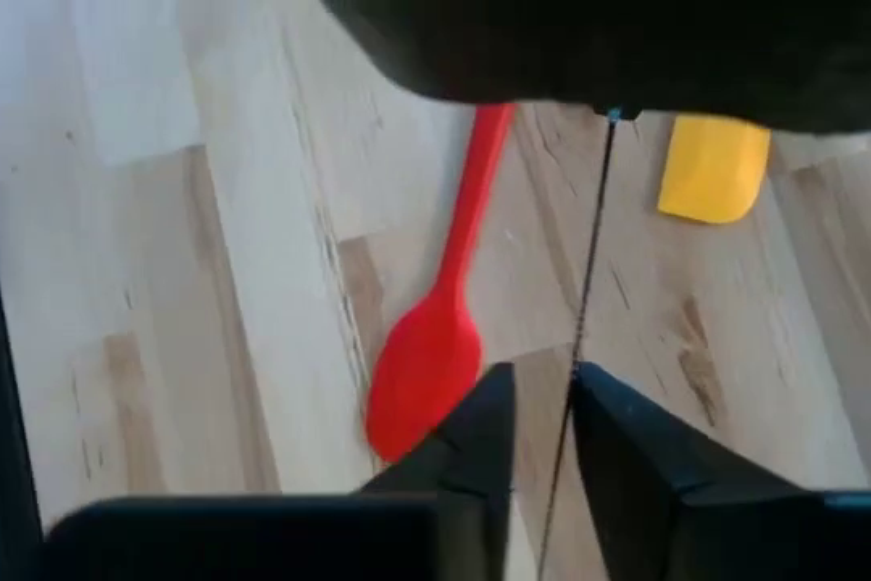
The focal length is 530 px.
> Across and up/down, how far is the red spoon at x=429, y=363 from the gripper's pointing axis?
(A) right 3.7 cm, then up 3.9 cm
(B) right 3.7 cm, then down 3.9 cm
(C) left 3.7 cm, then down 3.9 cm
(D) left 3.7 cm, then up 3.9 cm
C
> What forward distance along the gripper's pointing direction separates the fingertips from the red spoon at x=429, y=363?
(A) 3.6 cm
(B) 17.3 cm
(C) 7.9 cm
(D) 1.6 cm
C
